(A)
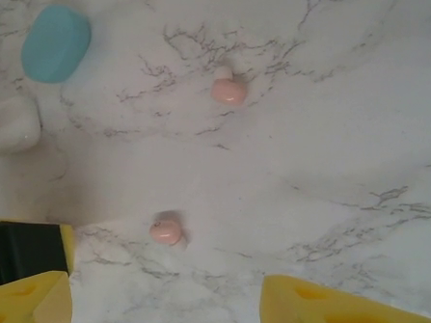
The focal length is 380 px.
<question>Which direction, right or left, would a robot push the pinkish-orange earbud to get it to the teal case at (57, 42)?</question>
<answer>left</answer>
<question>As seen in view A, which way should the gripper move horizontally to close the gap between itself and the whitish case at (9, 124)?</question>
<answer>left</answer>
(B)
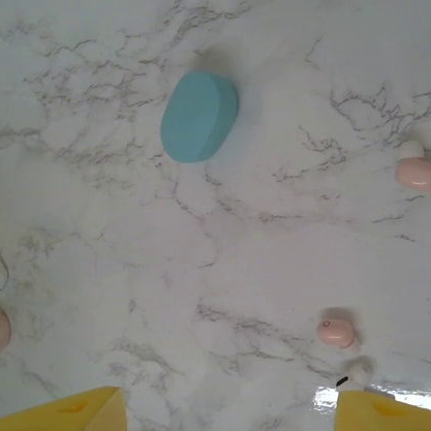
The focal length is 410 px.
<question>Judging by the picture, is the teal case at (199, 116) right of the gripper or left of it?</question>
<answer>left</answer>
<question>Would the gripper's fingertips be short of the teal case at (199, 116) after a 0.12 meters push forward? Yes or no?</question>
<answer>yes</answer>
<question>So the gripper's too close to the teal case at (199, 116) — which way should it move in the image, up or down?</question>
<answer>down</answer>
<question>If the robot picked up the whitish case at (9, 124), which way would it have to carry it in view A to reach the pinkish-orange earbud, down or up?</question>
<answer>down</answer>
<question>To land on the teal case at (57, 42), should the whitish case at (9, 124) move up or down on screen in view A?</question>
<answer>up</answer>
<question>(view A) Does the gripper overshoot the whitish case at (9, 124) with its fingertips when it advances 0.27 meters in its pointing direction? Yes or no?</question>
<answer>yes</answer>
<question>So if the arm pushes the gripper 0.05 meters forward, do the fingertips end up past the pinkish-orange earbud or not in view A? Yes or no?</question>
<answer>no</answer>
